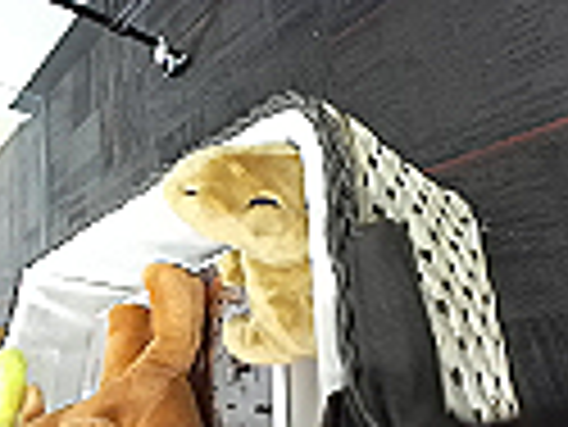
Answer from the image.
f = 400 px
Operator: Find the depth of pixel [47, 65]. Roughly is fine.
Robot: Looking through the camera, pixel [47, 65] is about 172 centimeters away.
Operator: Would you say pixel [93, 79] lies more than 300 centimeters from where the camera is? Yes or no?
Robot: No
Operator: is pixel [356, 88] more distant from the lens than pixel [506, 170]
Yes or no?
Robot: Yes
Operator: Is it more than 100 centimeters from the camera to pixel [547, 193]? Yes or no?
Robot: No
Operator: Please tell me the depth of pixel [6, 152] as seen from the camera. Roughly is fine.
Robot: The z-distance from the camera to pixel [6, 152] is 227 centimeters.
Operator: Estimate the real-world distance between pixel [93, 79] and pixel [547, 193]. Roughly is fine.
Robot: Pixel [547, 193] lies at a distance from pixel [93, 79] of about 160 centimeters.
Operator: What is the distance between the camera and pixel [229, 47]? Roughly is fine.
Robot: The estimated depth of pixel [229, 47] from the camera is 102 centimeters.
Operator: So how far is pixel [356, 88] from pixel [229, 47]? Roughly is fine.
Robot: The direct distance between pixel [356, 88] and pixel [229, 47] works out to 43 centimeters.
